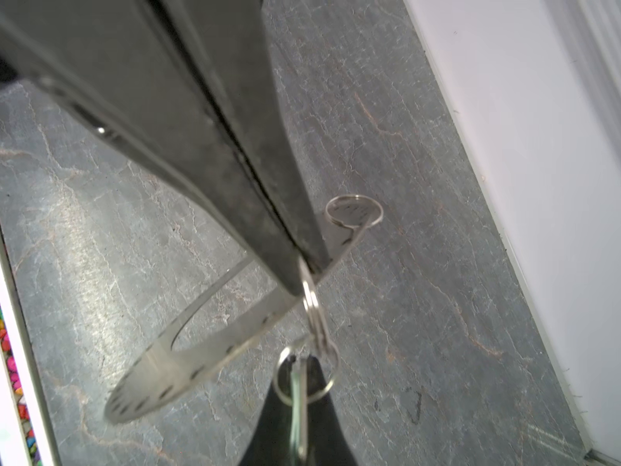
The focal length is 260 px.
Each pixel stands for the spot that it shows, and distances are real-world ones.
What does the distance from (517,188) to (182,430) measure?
2.076 feet

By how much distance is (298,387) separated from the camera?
76 mm

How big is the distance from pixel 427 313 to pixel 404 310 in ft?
0.145

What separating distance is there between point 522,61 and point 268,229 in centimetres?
58.0

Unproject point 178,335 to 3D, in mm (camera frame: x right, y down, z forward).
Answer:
(-163, 117, 315)

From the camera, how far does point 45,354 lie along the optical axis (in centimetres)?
26.9

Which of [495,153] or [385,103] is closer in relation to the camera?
[385,103]

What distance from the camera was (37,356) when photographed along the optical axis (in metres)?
0.266

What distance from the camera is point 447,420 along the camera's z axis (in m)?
0.422

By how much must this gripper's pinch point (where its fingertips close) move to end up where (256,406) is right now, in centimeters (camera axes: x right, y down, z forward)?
(-6.3, 15.6, 23.7)

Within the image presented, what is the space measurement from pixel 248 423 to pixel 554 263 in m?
0.558

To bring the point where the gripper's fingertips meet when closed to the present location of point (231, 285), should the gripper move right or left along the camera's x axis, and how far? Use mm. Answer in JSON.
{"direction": "left", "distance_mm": 99}

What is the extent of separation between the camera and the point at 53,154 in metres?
0.295

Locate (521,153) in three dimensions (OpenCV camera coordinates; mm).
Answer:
(367, -131, 479)

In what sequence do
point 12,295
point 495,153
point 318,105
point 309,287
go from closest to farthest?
point 309,287 → point 12,295 → point 318,105 → point 495,153

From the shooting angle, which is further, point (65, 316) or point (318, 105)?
point (318, 105)

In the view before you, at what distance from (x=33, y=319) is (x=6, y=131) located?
0.209 m

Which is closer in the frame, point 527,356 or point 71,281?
point 71,281

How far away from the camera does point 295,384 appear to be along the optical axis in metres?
0.078

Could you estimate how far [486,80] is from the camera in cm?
48.6

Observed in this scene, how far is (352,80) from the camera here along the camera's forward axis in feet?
1.504

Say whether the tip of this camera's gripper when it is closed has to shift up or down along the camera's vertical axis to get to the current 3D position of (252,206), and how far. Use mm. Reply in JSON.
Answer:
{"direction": "up", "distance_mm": 52}

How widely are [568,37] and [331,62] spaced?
1.105 ft

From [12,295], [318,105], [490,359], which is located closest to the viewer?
[12,295]

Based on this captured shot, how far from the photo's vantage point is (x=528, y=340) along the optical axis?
1.647 feet

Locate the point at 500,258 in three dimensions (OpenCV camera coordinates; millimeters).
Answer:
(348, 43, 509)

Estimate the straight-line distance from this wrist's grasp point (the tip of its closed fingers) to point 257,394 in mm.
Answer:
286
